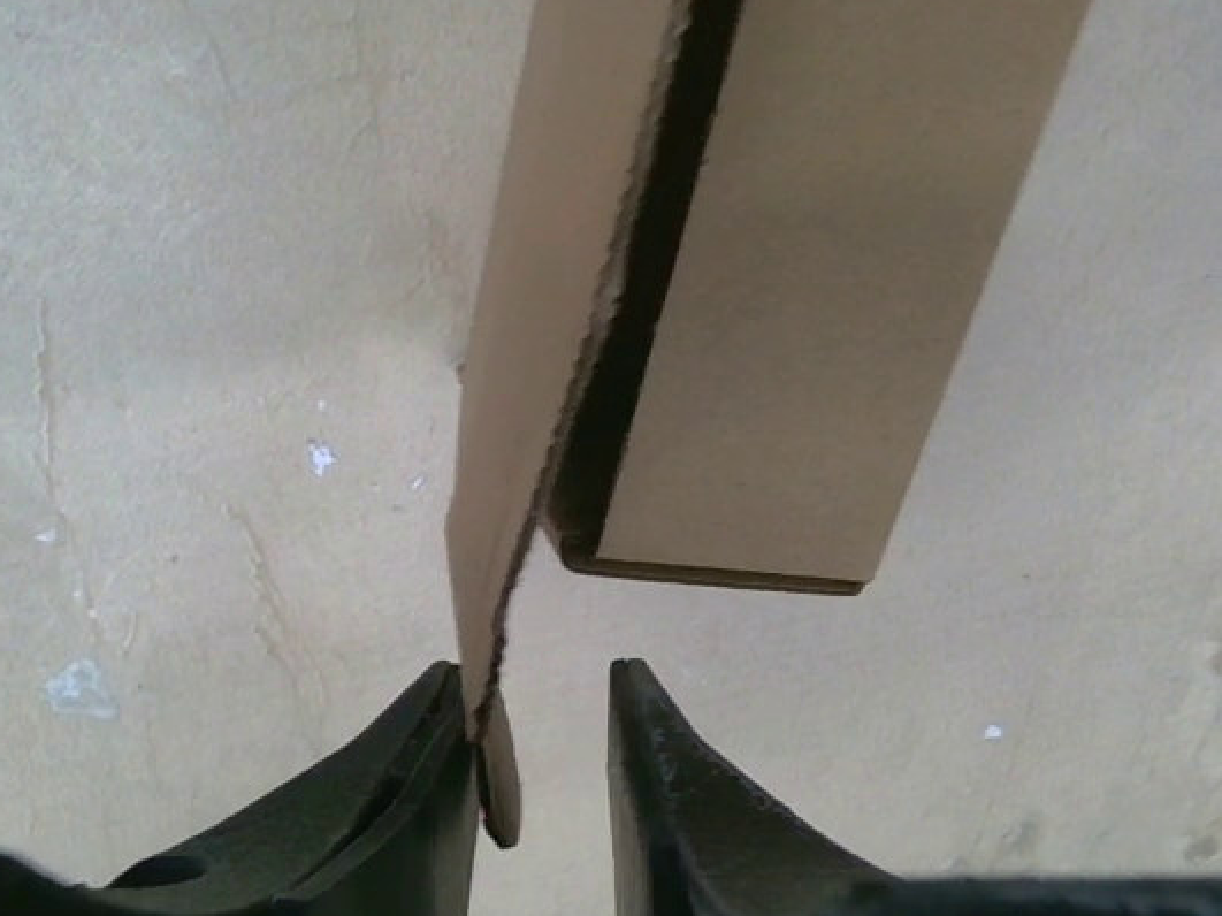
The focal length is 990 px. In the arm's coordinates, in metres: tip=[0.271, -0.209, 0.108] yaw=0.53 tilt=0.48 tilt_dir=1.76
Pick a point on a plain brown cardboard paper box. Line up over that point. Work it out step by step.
Plain brown cardboard paper box: pixel (778, 113)
Going straight down, the gripper lands at: (490, 472)
Offset right in the image ≈ 0.029 m
Offset up in the image ≈ 0.079 m
Image right, in the arm's axes = (cos(yaw), sin(yaw)) = (cos(0.53), sin(0.53)) = (0.863, 0.506)
Image up, in the arm's axes = (-sin(yaw), cos(yaw)) = (-0.506, 0.863)
Move = offset right * image right + offset up * image up = 0.029 * (0.863, 0.506) + 0.079 * (-0.506, 0.863) = (-0.015, 0.083) m
New position = tip + move = (0.271, -0.209) + (-0.015, 0.083) = (0.256, -0.126) m
Distance to move = sqrt((-0.015)^2 + 0.083^2) = 0.084 m
Lined up before the move (within 0.02 m)? 0.084 >= 0.02, so no
